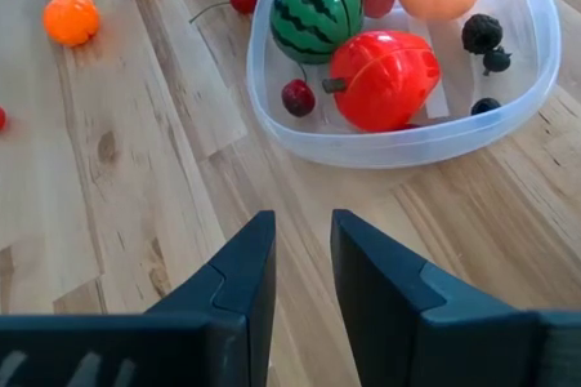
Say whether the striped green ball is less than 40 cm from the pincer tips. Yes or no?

Yes.

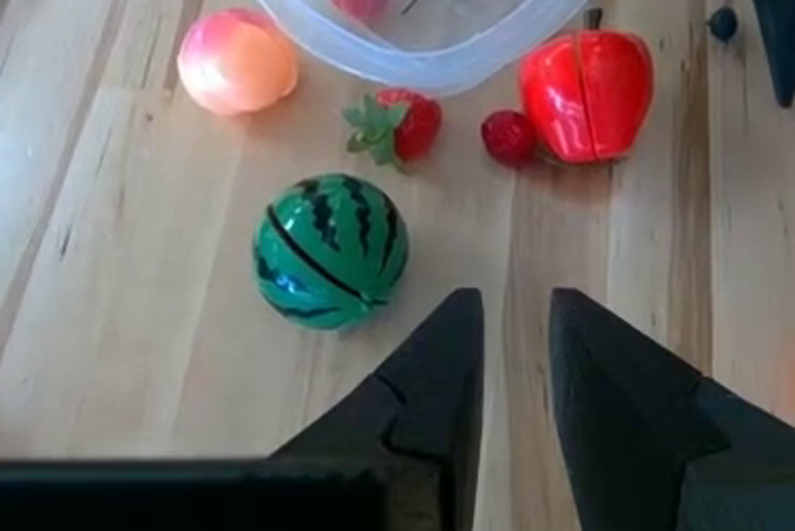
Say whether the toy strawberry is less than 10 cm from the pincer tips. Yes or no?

No.

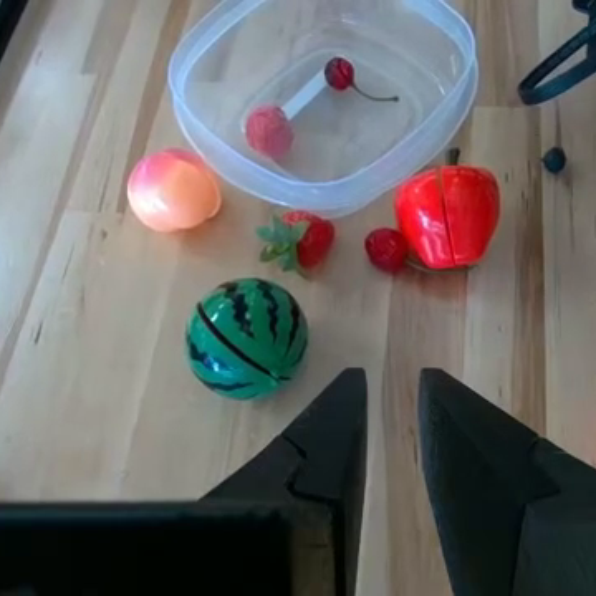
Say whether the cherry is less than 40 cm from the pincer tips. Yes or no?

Yes.

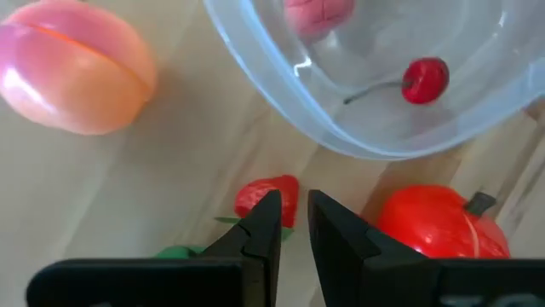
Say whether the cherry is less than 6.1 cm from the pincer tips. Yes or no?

No.

